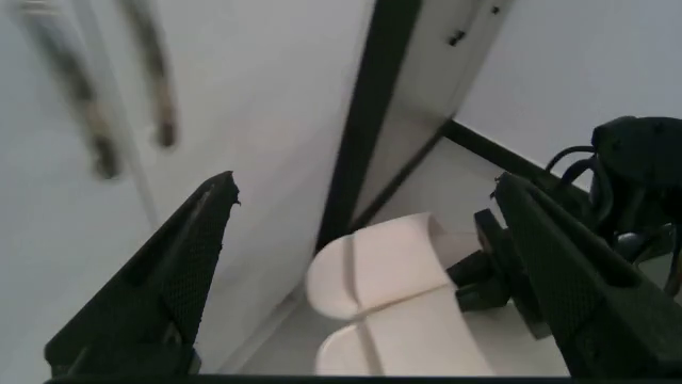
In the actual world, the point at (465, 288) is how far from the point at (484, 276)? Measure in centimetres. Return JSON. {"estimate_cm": 2.0}
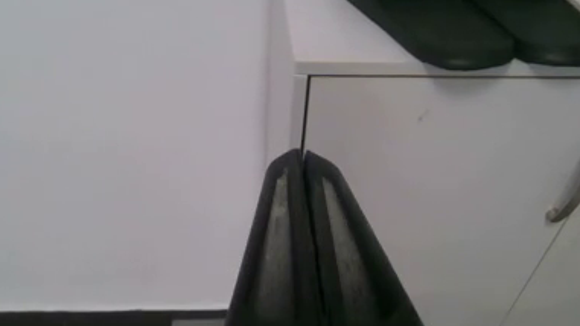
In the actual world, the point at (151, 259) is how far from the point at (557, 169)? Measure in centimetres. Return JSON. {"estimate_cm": 58.0}
